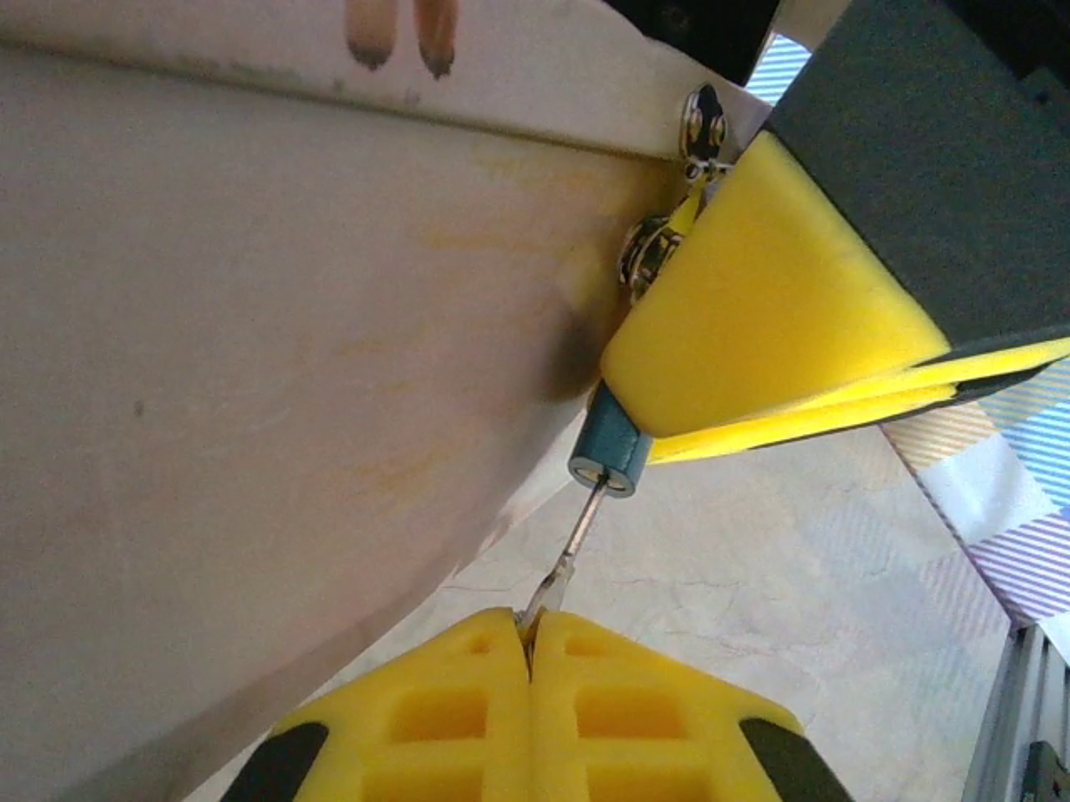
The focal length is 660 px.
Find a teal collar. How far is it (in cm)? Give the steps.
Position in the image: (606, 453)
Endpoints: (581, 429), (647, 455)
Apparent span = √((647 - 581)² + (455 - 429)²) = 71 px
Actual span ≈ 1.0 cm
Depth = focal length × actual span / apparent span = 660 × 1.0 / 71 = 9.3 cm
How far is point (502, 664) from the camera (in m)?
0.07
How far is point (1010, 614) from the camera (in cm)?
61.7
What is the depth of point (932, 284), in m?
0.07
